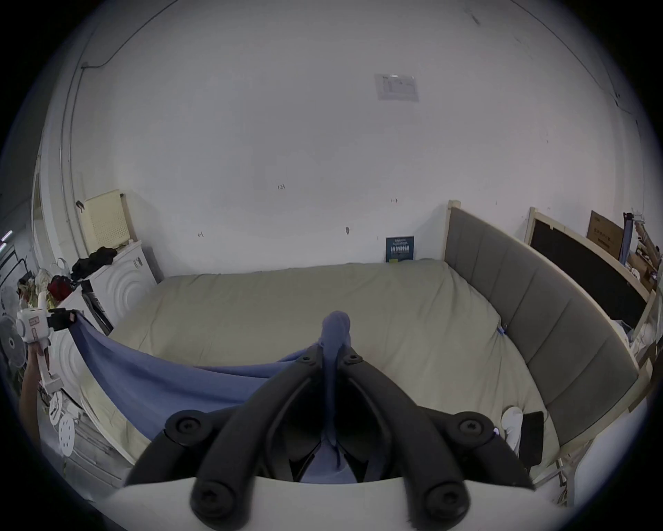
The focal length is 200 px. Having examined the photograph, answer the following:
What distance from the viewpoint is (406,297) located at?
796 millimetres

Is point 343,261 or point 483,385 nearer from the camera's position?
point 483,385

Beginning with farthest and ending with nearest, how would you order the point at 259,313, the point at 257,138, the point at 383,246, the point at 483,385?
1. the point at 383,246
2. the point at 257,138
3. the point at 259,313
4. the point at 483,385

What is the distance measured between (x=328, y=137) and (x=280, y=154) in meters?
0.273

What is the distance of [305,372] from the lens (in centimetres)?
8.0

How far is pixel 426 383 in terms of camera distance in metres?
0.449

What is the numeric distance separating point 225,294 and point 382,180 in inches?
41.22

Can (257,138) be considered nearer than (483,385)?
No

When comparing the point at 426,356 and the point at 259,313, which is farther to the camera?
the point at 259,313

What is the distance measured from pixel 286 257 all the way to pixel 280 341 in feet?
2.130

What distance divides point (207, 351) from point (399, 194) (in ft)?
3.898

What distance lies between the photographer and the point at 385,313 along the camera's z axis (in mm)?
726

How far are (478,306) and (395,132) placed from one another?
925 millimetres

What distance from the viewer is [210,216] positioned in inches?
43.04

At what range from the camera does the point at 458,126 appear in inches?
30.73

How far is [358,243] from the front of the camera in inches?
45.50

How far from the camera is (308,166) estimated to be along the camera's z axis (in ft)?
3.148

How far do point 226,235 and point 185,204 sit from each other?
39.0 centimetres

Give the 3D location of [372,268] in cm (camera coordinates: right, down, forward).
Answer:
(22.2, 1.5, 106.0)

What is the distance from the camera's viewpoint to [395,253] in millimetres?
1172

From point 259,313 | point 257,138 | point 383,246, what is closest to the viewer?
point 259,313

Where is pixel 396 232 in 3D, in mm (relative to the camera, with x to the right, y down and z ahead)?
(386, -195, 1113)

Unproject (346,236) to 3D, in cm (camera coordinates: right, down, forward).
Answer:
(8.8, -16.8, 113.9)
